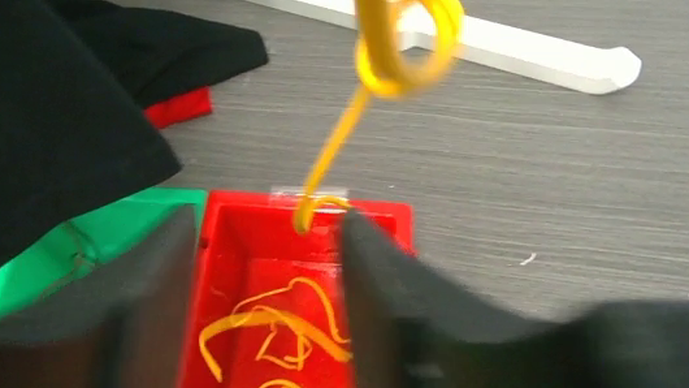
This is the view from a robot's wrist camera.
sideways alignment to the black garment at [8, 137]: 103 mm to the left.
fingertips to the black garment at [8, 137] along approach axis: 65 mm.
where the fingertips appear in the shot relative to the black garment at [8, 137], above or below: Below.
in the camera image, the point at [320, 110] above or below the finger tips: Above.
